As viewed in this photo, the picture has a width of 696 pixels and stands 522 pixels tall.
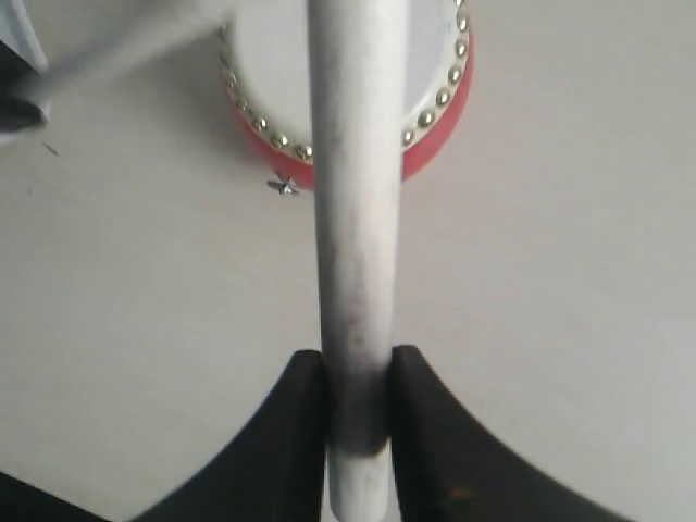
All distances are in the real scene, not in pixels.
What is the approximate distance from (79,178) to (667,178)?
39.9 cm

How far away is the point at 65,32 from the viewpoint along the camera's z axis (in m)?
0.380

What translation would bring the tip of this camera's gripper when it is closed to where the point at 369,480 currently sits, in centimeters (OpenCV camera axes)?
(0.4, 2.0, 0.1)

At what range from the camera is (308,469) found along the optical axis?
0.086m

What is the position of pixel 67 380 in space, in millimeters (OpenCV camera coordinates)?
(-194, 96, 377)

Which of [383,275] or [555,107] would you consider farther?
[555,107]

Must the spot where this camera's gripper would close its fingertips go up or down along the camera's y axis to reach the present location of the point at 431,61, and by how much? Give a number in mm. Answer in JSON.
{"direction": "up", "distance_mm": 119}

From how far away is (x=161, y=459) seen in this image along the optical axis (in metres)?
0.371

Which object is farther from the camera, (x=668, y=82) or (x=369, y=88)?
(x=668, y=82)

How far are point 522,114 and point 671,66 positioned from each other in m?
0.101

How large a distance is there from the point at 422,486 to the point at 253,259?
0.305m

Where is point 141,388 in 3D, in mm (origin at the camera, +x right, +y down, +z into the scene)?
(-141, 101, 373)

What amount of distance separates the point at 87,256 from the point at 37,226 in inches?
1.65

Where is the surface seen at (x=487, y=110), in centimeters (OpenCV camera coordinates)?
(9.6, -8.9, 36.4)

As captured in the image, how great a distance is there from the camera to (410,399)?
9.2cm

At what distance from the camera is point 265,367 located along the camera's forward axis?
1.207 feet

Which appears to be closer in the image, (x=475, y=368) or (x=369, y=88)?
(x=369, y=88)

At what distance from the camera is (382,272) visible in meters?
0.097

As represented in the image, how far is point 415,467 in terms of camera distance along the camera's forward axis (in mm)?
81

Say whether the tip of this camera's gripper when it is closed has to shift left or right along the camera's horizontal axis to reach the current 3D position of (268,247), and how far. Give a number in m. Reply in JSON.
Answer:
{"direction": "left", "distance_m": 0.055}

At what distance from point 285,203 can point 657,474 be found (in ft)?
0.996

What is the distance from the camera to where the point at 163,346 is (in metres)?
0.373

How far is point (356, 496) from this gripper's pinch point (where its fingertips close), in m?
0.025

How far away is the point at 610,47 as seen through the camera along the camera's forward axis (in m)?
0.360

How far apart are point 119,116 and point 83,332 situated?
152mm
